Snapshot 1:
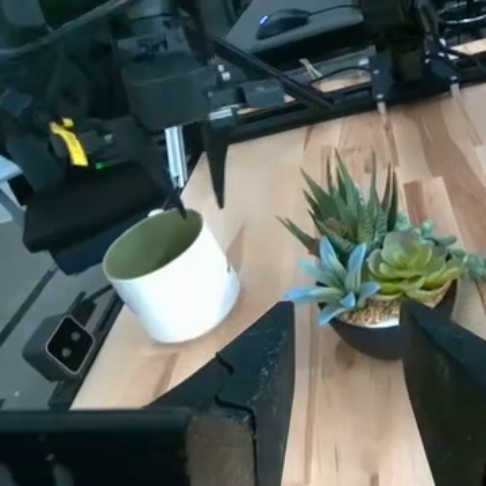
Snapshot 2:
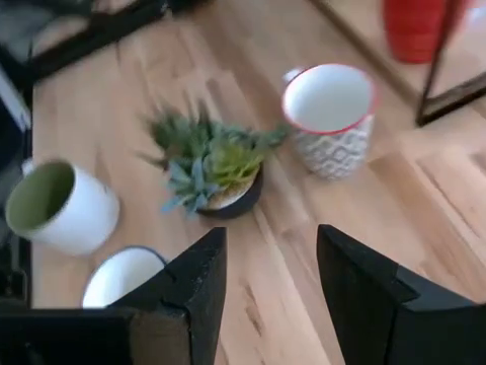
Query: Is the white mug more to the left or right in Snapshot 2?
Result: left
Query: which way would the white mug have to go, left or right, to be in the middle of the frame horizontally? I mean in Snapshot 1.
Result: right
